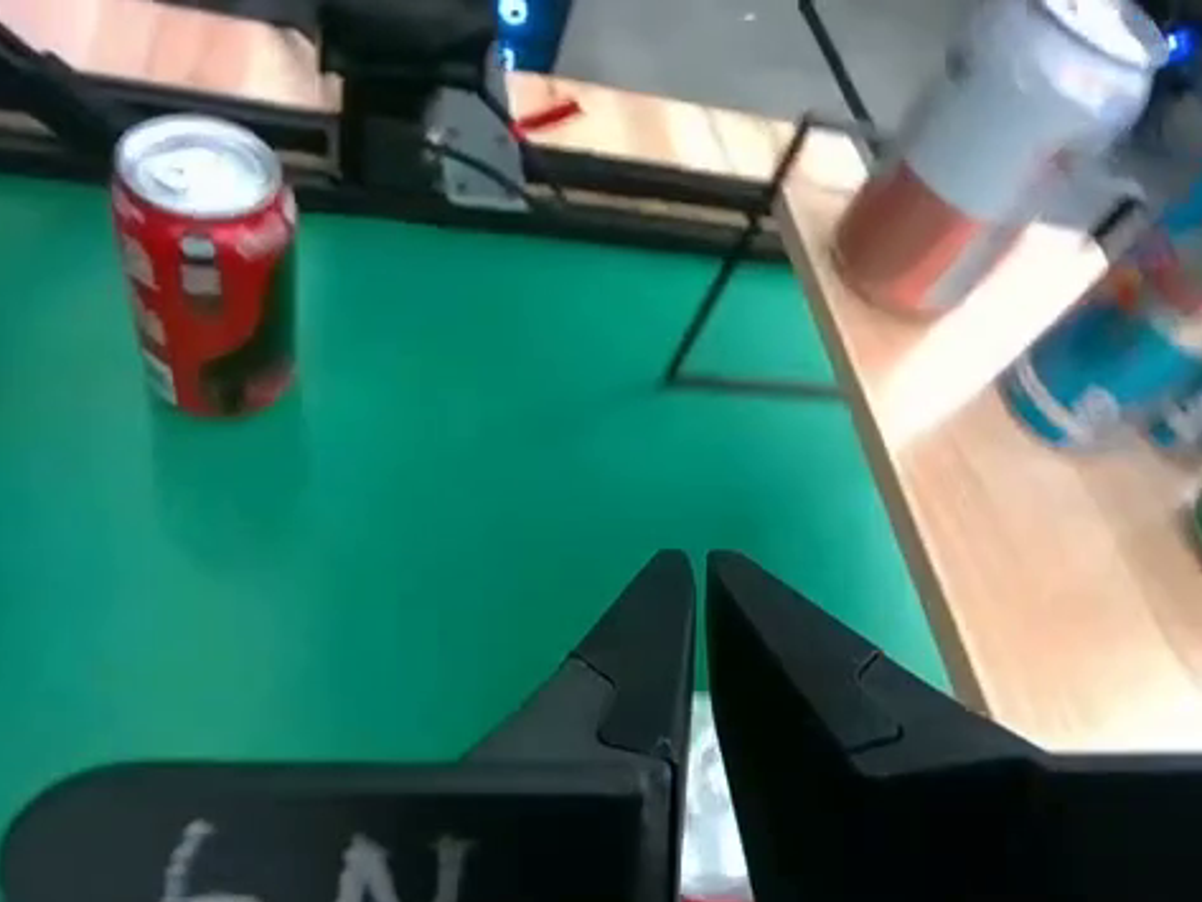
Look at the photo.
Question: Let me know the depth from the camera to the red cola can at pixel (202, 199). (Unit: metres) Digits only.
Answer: 0.298

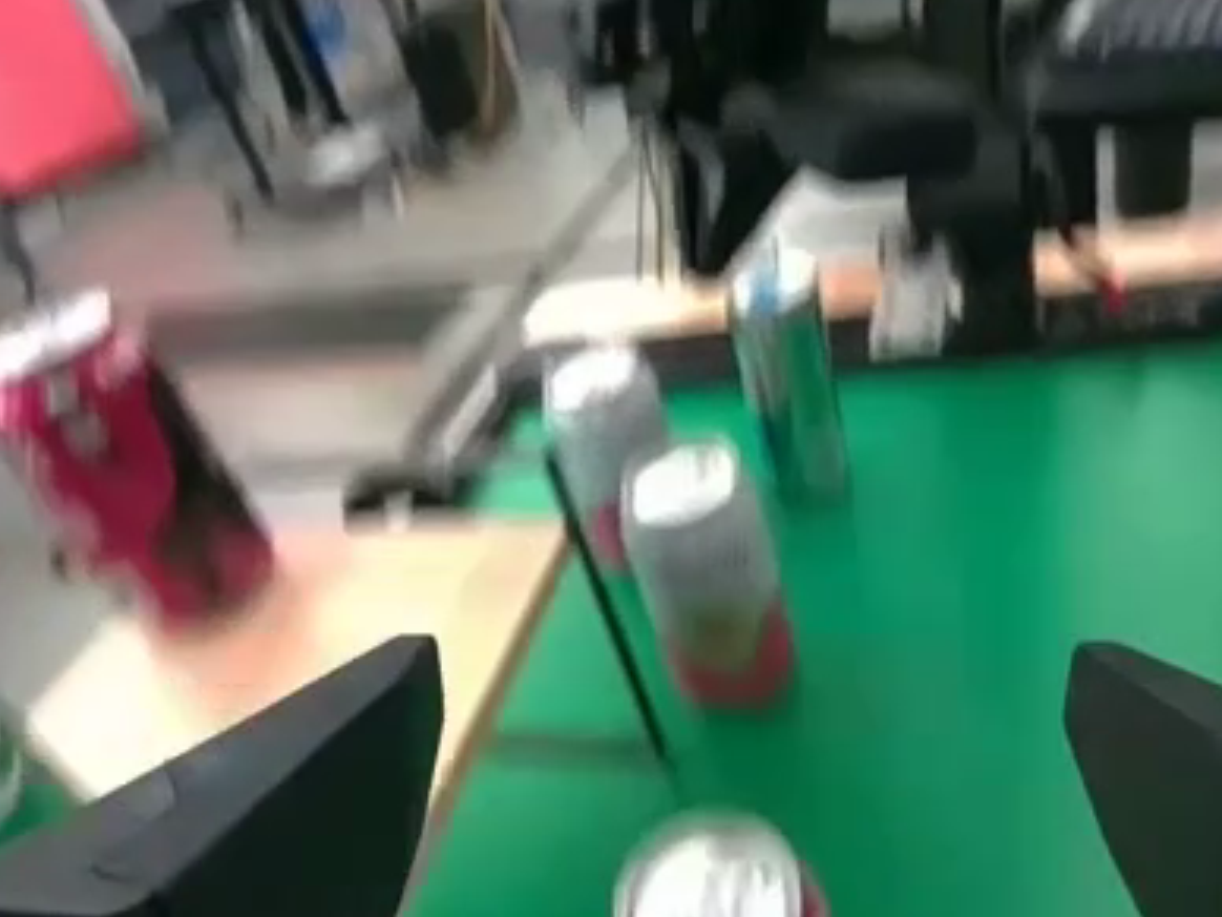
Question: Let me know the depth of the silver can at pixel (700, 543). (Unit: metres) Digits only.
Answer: 0.441

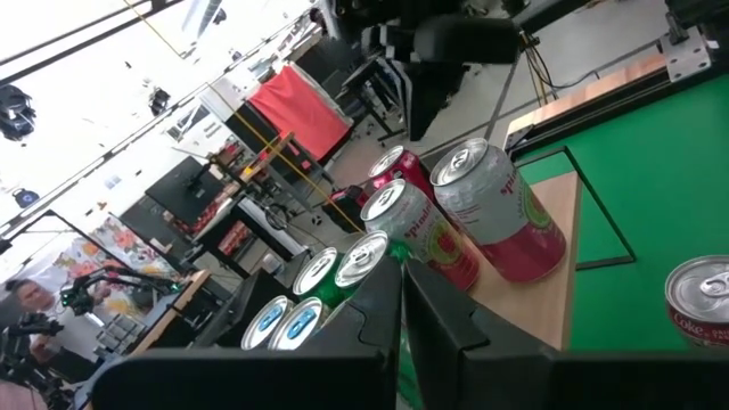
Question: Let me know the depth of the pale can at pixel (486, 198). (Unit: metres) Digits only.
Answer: 0.274

